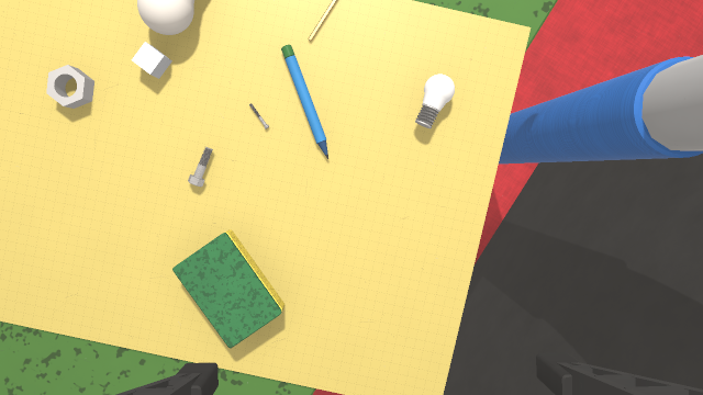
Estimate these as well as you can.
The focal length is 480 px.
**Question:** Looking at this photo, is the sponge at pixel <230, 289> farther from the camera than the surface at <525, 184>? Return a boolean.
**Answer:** False

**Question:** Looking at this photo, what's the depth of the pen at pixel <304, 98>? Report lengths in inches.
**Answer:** 17.2 in from the camera.

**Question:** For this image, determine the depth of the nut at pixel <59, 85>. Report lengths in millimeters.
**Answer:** That's 437 mm.

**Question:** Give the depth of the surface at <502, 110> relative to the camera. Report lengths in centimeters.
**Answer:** About 44.9 cm.

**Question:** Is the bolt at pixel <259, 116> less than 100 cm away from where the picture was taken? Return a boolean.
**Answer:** True

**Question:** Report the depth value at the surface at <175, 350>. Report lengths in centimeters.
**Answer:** The camera is 46.0 cm from the surface at <175, 350>.

